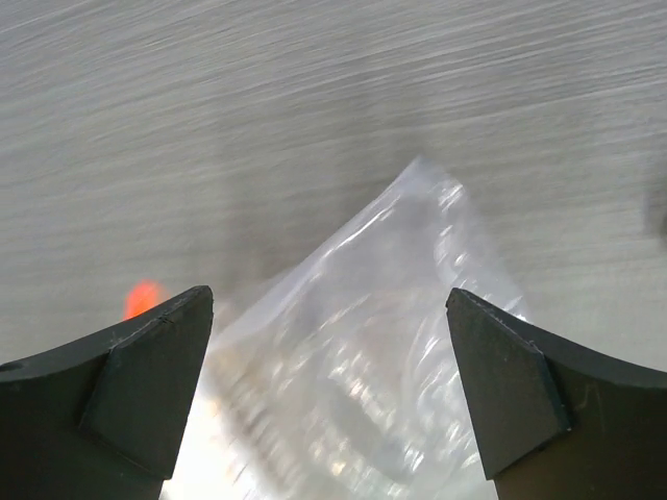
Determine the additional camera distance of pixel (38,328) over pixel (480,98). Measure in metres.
about 0.149 meters
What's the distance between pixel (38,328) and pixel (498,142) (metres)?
about 0.466 meters
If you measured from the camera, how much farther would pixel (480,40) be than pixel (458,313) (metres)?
about 0.126 meters
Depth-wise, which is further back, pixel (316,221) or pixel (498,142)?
pixel (316,221)
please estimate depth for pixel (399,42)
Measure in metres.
about 0.279 meters
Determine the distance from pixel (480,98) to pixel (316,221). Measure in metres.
about 0.143 meters
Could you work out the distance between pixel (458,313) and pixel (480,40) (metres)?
about 0.209 meters
